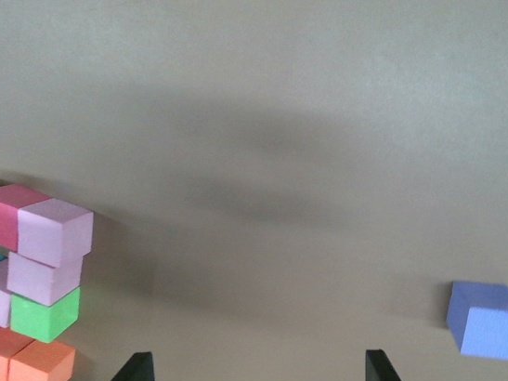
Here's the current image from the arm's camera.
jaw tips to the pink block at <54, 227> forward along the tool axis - 0.28 metres.
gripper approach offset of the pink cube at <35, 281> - 0.30 metres.
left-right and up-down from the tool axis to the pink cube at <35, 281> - Left: 0.31 metres, down: 0.05 metres.
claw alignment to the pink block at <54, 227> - Left: 0.27 metres, up: 0.03 metres.
